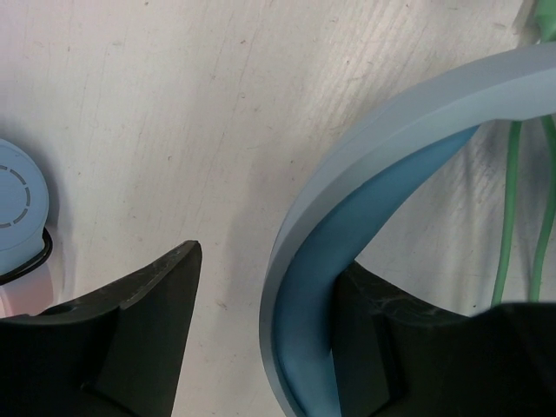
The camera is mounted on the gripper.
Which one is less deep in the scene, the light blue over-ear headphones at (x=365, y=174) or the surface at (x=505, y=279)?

the light blue over-ear headphones at (x=365, y=174)

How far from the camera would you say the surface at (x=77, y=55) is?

About 19 cm.

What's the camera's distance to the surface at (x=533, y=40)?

13 cm or so.

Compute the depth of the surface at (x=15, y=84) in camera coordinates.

21 cm, roughly.

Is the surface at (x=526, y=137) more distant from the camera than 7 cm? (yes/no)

Yes.

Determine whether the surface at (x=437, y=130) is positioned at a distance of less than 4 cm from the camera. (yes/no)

No.

